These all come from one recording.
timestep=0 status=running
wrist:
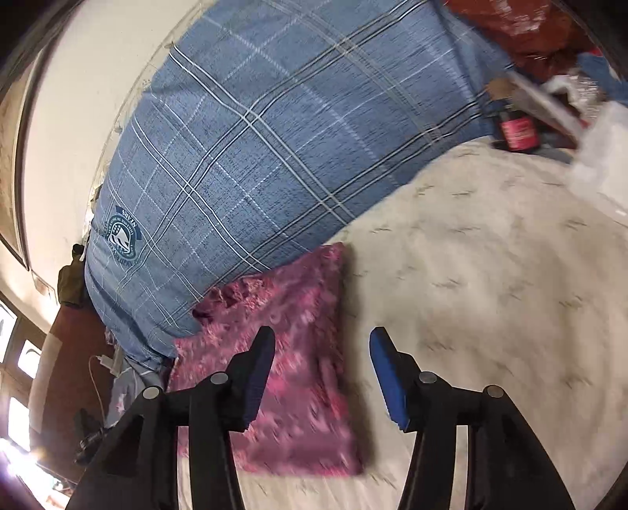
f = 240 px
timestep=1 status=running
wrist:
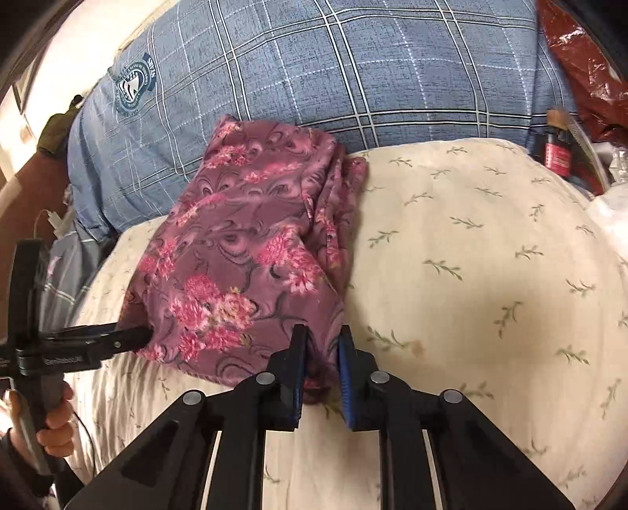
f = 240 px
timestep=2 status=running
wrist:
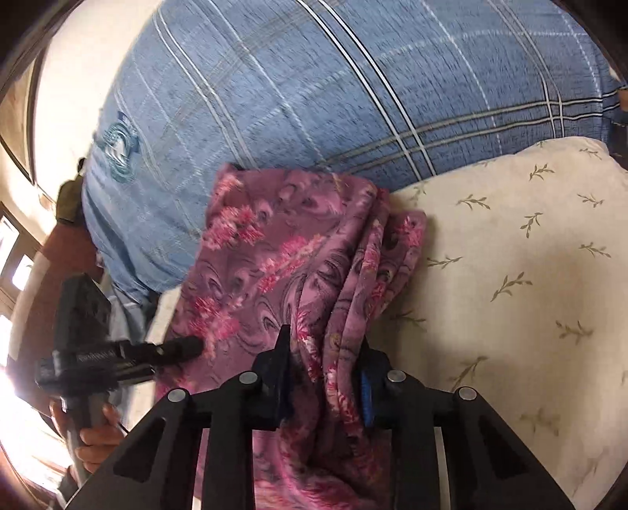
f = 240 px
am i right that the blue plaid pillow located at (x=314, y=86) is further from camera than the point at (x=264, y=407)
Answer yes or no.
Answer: yes
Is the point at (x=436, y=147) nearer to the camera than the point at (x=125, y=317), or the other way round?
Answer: the point at (x=436, y=147)
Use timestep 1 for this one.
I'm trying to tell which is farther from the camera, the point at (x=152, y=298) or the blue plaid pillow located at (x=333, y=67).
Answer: the blue plaid pillow located at (x=333, y=67)
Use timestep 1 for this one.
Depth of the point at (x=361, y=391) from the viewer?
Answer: 74 millimeters
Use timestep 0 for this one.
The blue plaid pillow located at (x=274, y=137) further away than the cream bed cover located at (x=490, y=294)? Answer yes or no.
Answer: yes
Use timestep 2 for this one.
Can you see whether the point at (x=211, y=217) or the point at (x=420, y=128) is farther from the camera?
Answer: the point at (x=211, y=217)
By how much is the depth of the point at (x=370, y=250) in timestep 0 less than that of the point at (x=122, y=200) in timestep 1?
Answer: 139 millimeters
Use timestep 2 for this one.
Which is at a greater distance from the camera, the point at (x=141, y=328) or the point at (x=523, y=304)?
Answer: the point at (x=141, y=328)
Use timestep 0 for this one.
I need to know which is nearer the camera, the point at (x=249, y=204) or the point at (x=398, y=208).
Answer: the point at (x=398, y=208)
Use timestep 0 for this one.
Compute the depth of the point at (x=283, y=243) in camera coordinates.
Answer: 351 millimeters
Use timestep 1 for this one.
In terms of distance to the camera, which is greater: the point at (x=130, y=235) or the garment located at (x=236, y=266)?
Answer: the point at (x=130, y=235)
